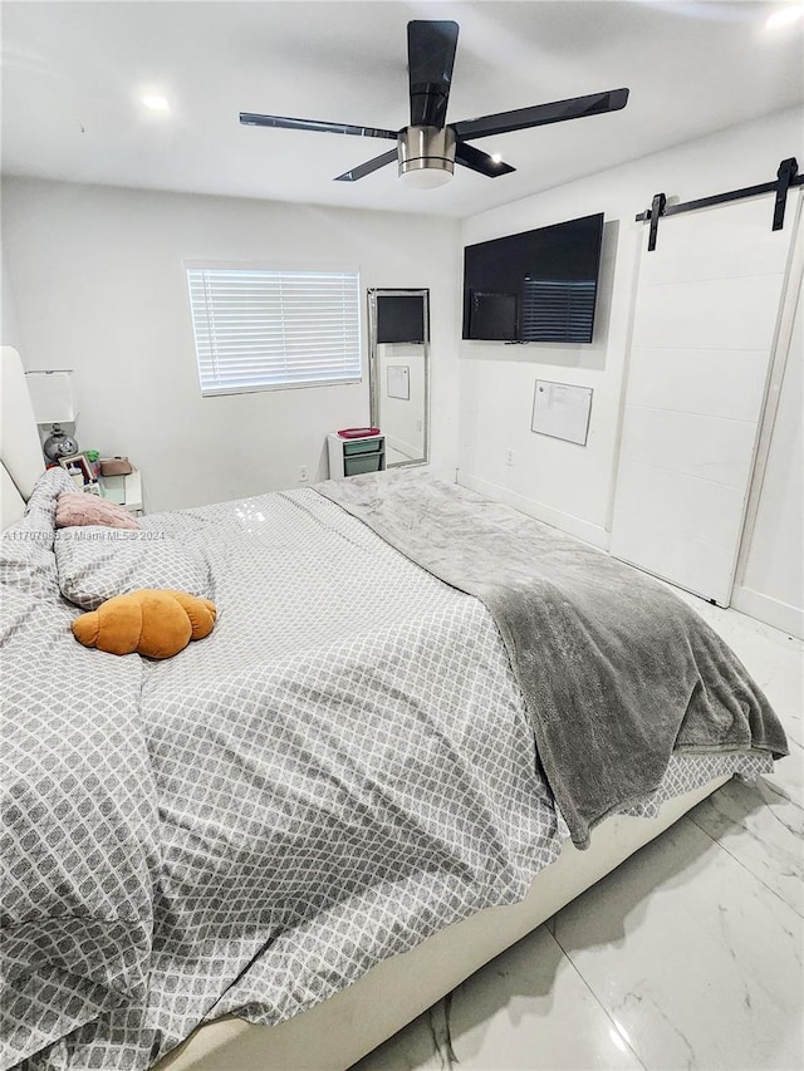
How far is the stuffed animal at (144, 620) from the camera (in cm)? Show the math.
Opposite edges: (73, 620), (213, 630)
Physical size ≈ 35.4 cm
Apparent size = √((213 − 73)² + (630 − 620)²) = 140 px
Focal length ≈ 530 px
Distance from the camera = focal length × physical size / apparent size = 530 × 35.4 / 140 = 134.0 cm
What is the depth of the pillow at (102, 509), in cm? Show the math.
Opposite edges: (55, 519), (137, 521)
Physical size ≈ 30.5 cm
Apparent size = √((137 − 55)² + (521 − 519)²) = 82 px
Distance from the camera = focal length × physical size / apparent size = 530 × 30.5 / 82 = 197.1 cm
